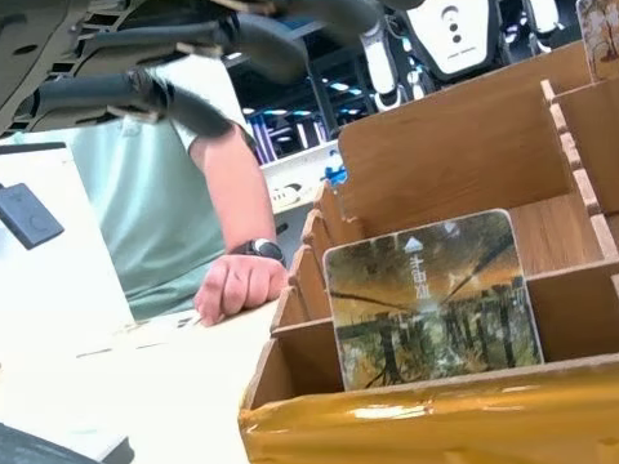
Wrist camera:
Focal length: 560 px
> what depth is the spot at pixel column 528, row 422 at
~4.8 in
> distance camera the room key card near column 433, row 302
~6.0 in
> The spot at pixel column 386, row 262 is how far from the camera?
~6.3 in
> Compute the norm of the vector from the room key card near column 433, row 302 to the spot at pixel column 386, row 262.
~0.7 in
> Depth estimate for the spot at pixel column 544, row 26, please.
~81.3 in
